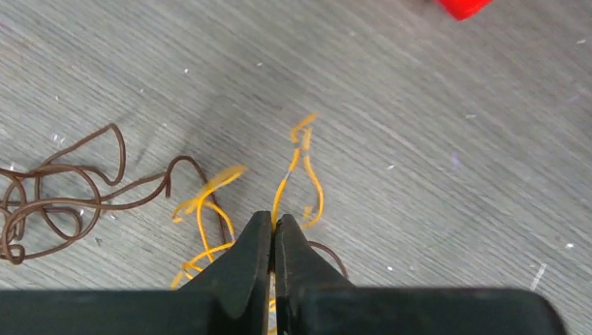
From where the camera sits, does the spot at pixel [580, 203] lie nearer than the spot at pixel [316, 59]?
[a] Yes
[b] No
[b] No
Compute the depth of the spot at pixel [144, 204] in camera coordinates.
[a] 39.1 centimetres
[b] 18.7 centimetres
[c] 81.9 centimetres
[b] 18.7 centimetres
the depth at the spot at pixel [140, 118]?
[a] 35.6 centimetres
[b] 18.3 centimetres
[b] 18.3 centimetres
